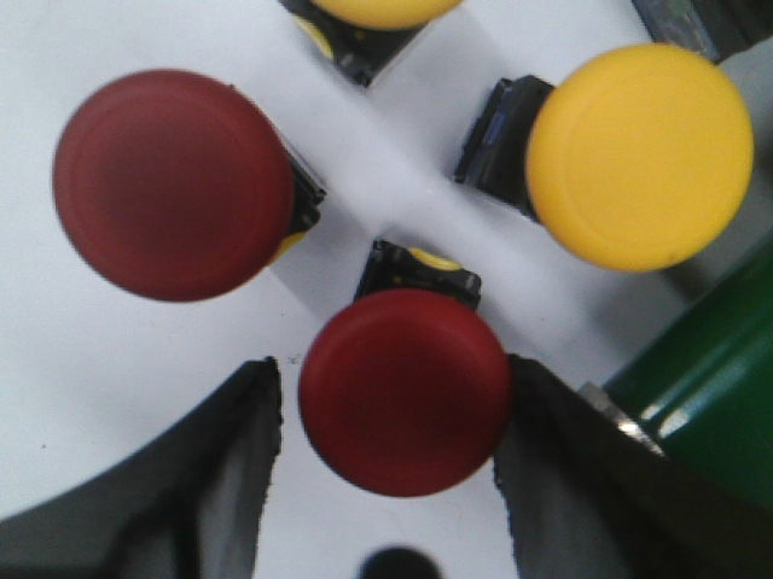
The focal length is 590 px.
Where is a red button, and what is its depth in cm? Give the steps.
Position in the image: (404, 391)
Endpoints: (298, 393), (509, 393)
Size in the image = 509 - 298 = 211 px
Real size ≈ 3.8 cm
Distance from the camera = focal length · real size / size in the image = 590 · 3.8 / 211 = 10.6 cm
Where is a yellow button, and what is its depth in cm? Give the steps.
Position in the image: (638, 155)
Endpoints: (572, 75), (711, 242)
Size in the image = √((711 - 572)² + (242 - 75)²) = 217 px
Real size ≈ 3.8 cm
Distance from the camera = focal length · real size / size in the image = 590 · 3.8 / 217 = 10.3 cm
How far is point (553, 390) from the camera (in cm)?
10.2
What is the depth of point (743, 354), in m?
0.115
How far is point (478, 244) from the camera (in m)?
0.179
